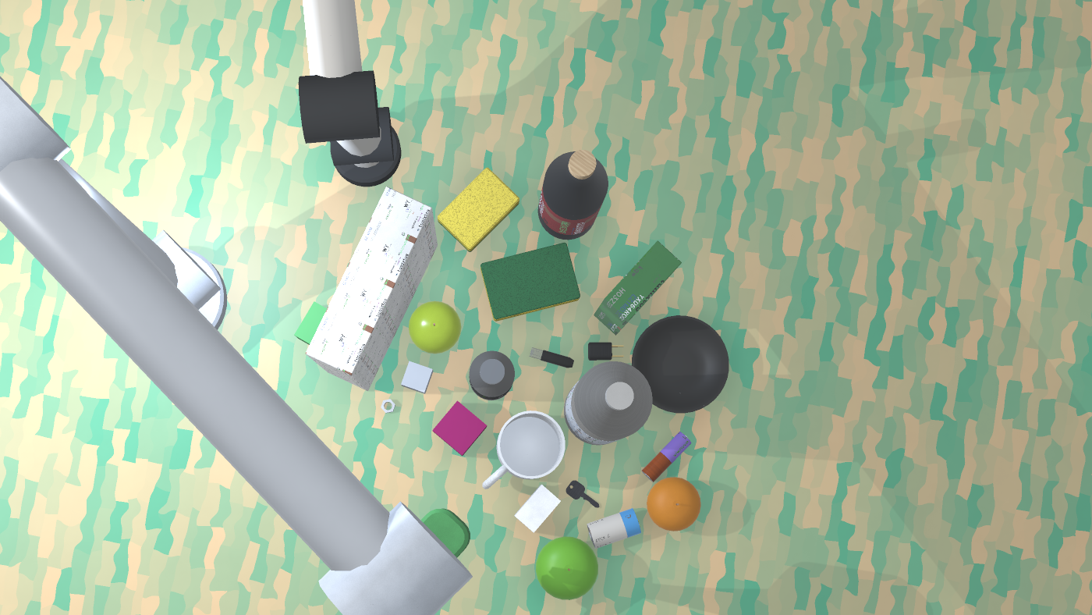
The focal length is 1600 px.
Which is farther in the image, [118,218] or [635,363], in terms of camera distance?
[635,363]

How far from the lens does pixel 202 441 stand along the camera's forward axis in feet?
6.62

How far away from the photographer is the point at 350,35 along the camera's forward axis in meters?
1.60

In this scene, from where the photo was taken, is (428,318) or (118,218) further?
(428,318)

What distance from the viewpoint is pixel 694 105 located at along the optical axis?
2.10 metres

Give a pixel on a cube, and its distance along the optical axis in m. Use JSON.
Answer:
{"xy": [416, 377], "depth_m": 2.007}

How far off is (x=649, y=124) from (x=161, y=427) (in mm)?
735

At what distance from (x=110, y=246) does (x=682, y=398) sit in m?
0.82

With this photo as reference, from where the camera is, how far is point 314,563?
2.01 metres

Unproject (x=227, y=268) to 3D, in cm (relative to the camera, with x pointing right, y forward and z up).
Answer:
(-40.6, 204.3, 4.9)

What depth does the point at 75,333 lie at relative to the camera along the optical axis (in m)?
2.02

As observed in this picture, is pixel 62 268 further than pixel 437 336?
No

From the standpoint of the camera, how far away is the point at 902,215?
2090 mm

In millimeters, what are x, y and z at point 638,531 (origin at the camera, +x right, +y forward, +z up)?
(115, 2001, -279)

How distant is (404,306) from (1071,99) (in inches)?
36.28

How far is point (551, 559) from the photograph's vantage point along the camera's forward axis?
195.4cm

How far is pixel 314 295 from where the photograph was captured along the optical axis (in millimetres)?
2044

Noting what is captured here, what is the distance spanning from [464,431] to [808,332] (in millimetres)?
463
